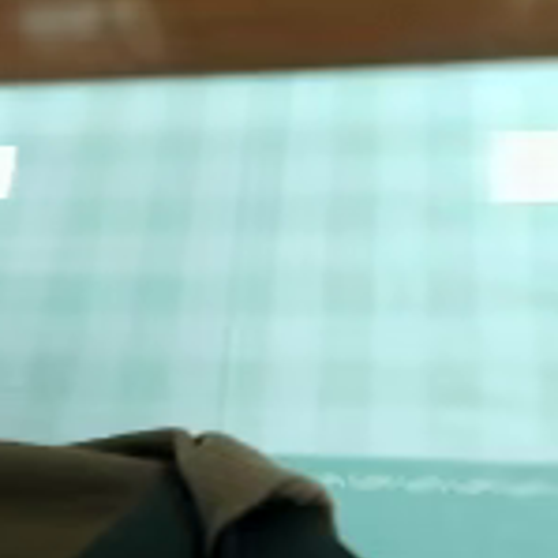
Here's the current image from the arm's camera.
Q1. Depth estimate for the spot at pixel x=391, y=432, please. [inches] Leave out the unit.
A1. 25.4

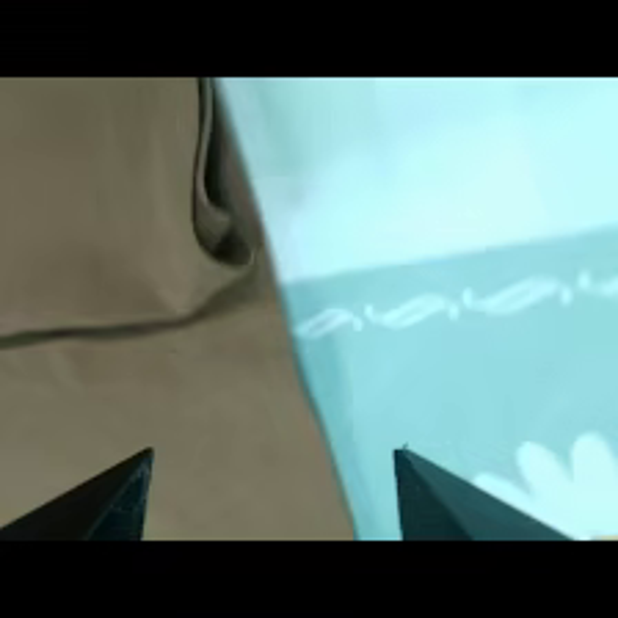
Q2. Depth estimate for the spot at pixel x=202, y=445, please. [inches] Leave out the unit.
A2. 12.3

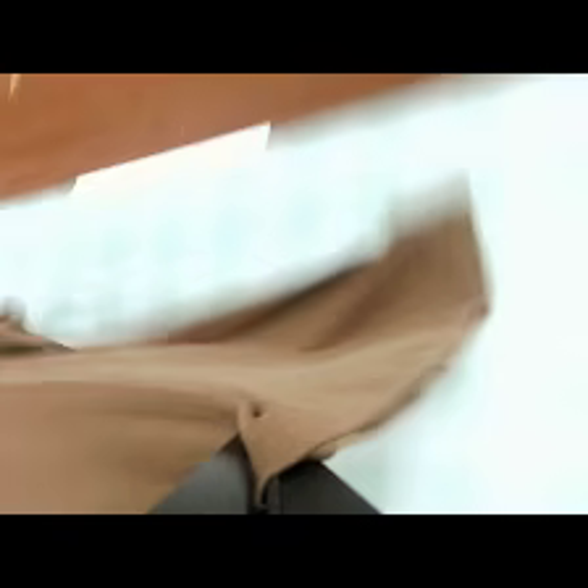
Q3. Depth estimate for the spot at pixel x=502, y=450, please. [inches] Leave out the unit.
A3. 18.2

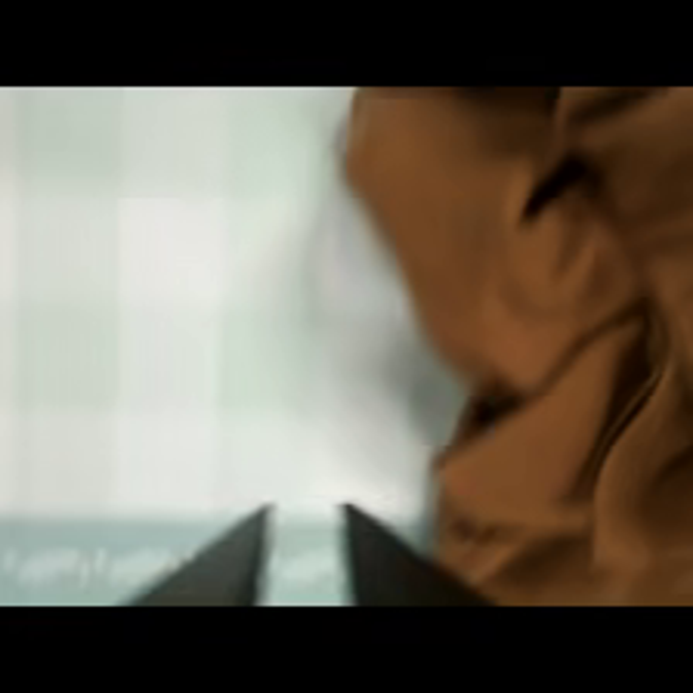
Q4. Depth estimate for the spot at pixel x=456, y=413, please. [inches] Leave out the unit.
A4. 12.5

